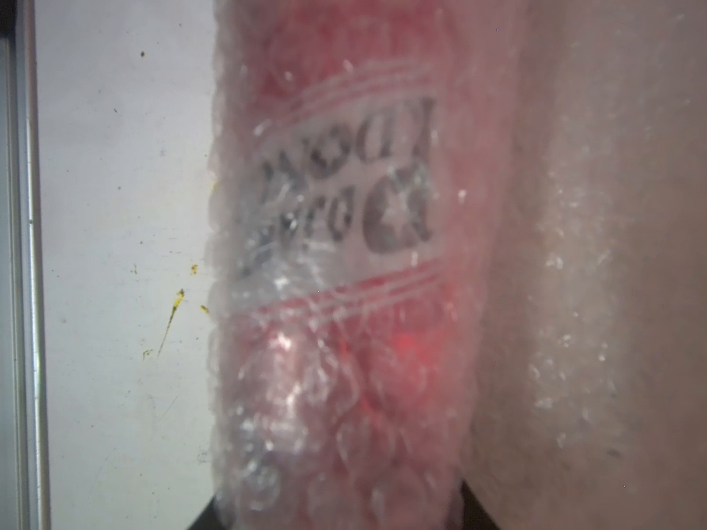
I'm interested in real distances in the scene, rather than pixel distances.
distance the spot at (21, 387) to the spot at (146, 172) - 13.5 cm
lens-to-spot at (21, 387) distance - 15.8 cm
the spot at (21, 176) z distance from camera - 16.0 cm
